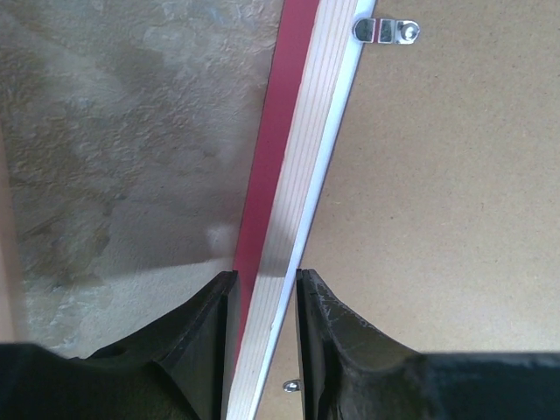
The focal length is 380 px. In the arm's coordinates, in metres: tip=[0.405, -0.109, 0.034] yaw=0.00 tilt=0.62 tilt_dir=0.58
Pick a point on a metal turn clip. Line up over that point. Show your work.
Metal turn clip: pixel (384, 31)
Where the gripper would land: (257, 264)
Error right in the image ≈ 0.053 m
Error up in the image ≈ 0.087 m
Image right, in the arm's axes = (cos(yaw), sin(yaw)) = (cos(0.00), sin(0.00)) = (1.000, 0.000)
Image up, in the arm's axes = (-sin(yaw), cos(yaw)) = (0.000, 1.000)
Move = error right · image right + error up · image up = 0.053 · (1.000, 0.000) + 0.087 · (0.000, 1.000) = (0.053, 0.087) m
Goal = tip + move = (0.405, -0.109) + (0.053, 0.087) = (0.458, -0.022) m
Distance to move = √(0.053² + 0.087²) = 0.102 m
Lined up already (within 0.02 m)? 0.102 ≥ 0.02, so no
